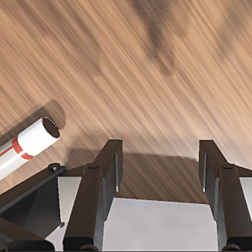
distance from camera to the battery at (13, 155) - 221 millimetres
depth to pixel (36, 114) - 232 millimetres
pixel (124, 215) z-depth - 222 millimetres
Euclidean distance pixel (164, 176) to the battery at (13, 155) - 104 millimetres
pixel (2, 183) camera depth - 249 millimetres
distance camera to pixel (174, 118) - 224 millimetres
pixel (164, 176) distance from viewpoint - 236 millimetres
